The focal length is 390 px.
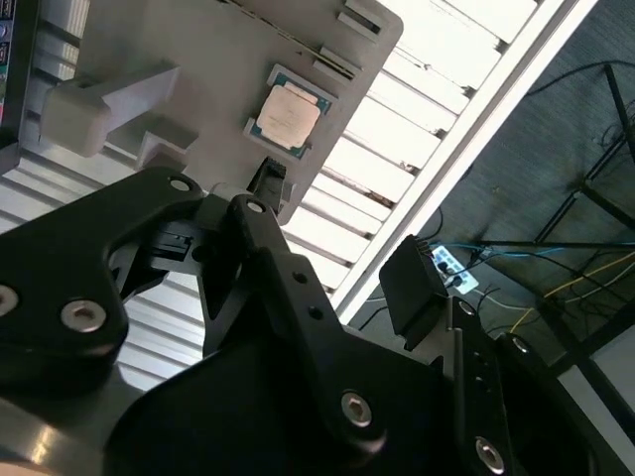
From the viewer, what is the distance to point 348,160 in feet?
1.174

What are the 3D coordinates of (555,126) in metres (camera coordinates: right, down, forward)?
(0.709, -0.323, 1.155)

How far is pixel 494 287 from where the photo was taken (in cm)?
142.8

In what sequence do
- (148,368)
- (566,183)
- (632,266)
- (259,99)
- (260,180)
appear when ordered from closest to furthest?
(260,180), (259,99), (148,368), (566,183), (632,266)

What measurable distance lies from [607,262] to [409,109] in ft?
4.540

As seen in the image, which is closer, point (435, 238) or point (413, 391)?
point (413, 391)

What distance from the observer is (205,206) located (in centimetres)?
11.4

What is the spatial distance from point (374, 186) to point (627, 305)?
5.037 feet

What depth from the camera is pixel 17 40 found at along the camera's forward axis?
0.979ft

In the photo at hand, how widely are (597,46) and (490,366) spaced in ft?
4.291

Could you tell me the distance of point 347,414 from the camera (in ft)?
0.206

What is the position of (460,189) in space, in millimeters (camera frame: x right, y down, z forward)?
(465, -146, 1261)

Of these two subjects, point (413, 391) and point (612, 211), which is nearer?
point (413, 391)

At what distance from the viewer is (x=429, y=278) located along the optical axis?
0.132 metres

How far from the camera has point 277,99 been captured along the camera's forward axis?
12.32 inches

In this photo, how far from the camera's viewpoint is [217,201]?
0.119 meters

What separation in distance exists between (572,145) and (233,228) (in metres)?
1.366

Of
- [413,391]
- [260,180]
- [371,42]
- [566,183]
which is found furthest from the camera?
[566,183]

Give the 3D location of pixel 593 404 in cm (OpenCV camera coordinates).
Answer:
(101.7, 61.9, 142.2)

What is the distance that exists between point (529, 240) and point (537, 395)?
55.79 inches

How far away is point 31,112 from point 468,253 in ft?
4.239

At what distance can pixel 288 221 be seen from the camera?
15.23 inches

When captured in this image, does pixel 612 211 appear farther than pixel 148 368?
Yes
